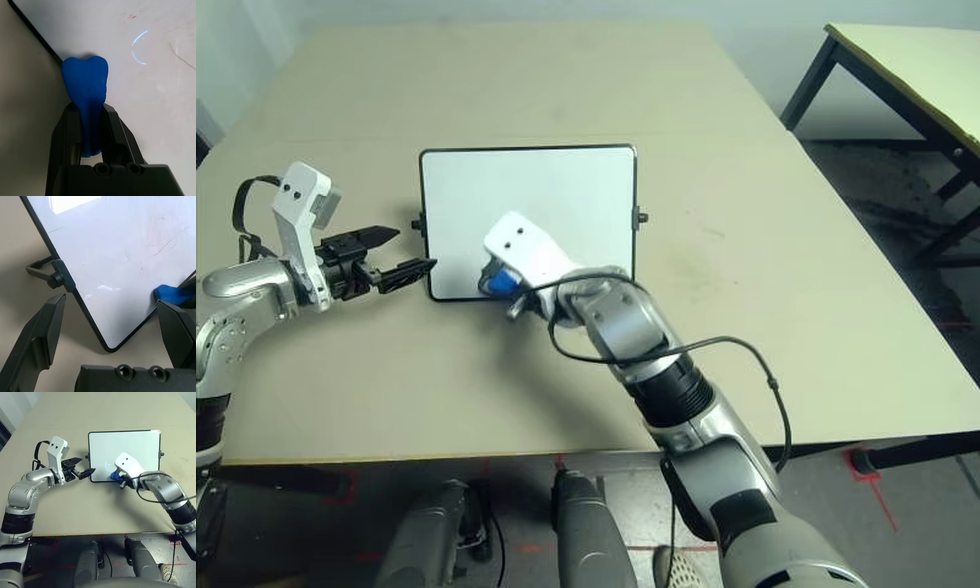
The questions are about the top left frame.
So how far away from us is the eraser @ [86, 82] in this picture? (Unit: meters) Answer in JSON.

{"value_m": 0.115}

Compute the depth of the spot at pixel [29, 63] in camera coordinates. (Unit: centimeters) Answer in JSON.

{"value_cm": 13.1}

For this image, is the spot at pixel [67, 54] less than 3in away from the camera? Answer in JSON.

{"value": false}

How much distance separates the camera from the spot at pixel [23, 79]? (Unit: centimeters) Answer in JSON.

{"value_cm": 13.4}

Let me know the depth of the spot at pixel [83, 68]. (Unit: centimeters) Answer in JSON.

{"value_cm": 11.3}

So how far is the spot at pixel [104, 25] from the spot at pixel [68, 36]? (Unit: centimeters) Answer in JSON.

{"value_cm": 2.7}

